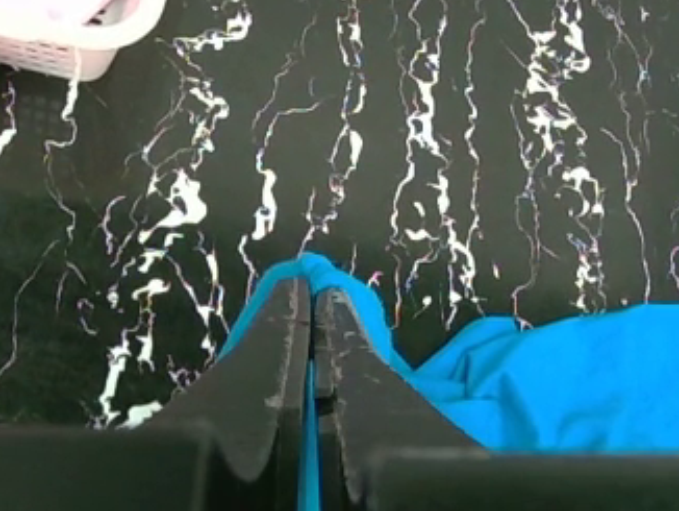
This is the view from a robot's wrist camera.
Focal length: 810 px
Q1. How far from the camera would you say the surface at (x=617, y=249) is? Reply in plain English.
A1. Estimated at 613 millimetres.

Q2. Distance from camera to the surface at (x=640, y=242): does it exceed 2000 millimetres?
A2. No

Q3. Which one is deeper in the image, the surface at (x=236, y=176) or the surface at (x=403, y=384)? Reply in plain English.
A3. My answer is the surface at (x=236, y=176).

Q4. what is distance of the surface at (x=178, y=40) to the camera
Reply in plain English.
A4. Roughly 573 millimetres from the viewpoint.

